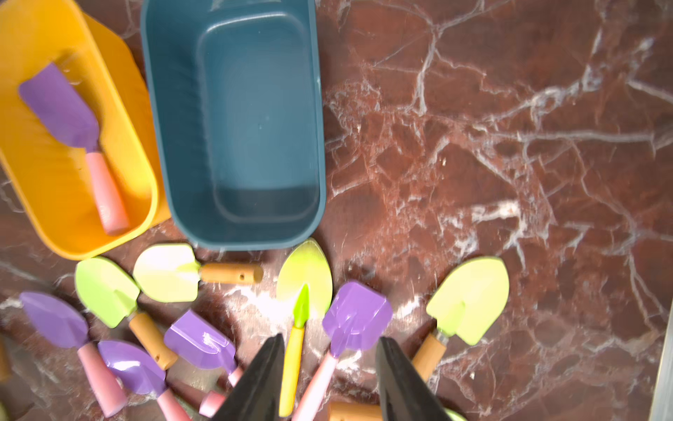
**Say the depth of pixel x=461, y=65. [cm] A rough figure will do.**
25 centimeters

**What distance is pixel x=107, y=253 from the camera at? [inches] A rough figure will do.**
13 inches

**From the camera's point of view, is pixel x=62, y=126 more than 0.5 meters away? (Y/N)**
N

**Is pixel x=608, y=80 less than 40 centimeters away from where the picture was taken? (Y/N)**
Y

